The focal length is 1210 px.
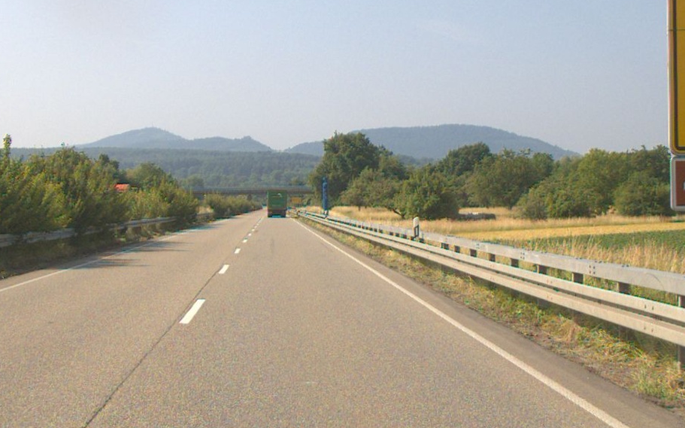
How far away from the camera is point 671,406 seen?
405 inches

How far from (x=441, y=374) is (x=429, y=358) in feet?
3.94

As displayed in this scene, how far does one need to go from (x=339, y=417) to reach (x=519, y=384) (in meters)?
2.51

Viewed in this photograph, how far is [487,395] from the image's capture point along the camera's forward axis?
10393mm

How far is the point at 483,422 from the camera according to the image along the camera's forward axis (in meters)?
8.86

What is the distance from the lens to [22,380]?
1065cm

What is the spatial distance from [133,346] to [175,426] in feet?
16.6

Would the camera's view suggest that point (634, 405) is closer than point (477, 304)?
Yes

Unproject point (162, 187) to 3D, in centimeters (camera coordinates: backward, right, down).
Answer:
(-7863, -1169, -164)

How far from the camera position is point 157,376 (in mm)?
11001

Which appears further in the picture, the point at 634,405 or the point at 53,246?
the point at 53,246

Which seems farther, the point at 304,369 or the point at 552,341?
the point at 552,341

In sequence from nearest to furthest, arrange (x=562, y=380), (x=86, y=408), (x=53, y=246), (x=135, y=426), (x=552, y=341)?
(x=135, y=426), (x=86, y=408), (x=562, y=380), (x=552, y=341), (x=53, y=246)

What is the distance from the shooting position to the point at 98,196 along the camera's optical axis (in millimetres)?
44845

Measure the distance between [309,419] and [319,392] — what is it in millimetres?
1282

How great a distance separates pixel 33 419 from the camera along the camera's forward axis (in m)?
8.69

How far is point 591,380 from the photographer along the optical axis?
11260 mm

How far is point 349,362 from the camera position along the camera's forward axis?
12.4 m

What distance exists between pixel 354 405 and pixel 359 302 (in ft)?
35.5

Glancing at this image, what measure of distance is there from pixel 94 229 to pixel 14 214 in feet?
52.8

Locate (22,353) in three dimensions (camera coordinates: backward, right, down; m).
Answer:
(-12.52, -3.33, 1.39)

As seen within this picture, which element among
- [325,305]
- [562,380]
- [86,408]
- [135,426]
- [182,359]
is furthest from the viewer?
[325,305]

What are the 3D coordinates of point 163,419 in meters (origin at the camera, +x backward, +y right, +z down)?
(-8.81, -1.31, 1.43)
